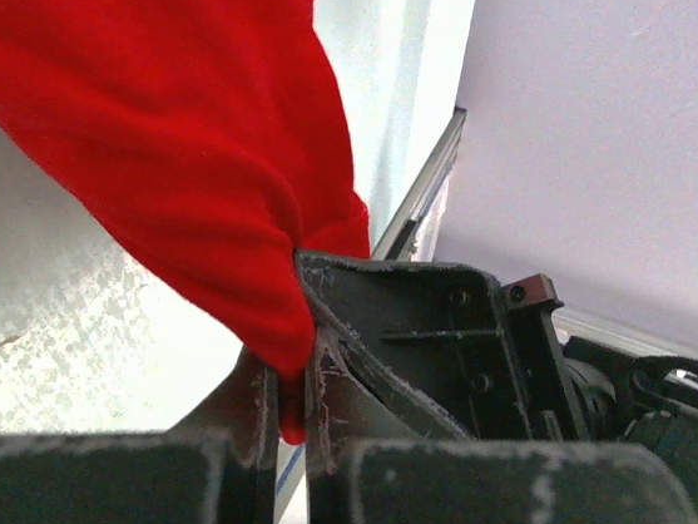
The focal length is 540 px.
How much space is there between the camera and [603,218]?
30.04 inches

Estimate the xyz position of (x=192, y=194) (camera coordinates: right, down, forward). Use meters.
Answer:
(-0.029, -0.012, 0.098)

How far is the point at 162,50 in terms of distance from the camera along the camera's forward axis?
0.314 feet

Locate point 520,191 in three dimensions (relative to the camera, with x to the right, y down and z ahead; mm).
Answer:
(240, -100, 786)

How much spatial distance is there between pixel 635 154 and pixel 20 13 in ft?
2.40

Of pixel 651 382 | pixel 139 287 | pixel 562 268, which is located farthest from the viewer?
pixel 562 268

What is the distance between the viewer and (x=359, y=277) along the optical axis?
6.48 inches

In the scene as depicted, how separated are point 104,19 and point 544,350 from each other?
0.551 feet

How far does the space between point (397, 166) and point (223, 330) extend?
282 millimetres

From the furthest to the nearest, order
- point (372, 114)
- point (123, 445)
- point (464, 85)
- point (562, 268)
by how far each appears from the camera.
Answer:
point (562, 268), point (464, 85), point (372, 114), point (123, 445)

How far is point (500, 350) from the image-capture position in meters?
0.18

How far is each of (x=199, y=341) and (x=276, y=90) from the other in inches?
5.74

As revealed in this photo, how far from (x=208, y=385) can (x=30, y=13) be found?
0.21m

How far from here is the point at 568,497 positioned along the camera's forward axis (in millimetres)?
33

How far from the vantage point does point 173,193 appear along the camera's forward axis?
0.10 meters

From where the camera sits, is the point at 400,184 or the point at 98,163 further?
the point at 400,184

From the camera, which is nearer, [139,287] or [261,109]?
[261,109]

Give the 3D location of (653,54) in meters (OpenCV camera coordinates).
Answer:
(0.324, -0.222, 0.604)

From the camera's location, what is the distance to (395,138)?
1.484 ft

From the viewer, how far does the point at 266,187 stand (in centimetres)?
10.9

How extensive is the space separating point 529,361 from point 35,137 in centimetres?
16.9

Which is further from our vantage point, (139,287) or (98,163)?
(139,287)

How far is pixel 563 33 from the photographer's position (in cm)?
62.4
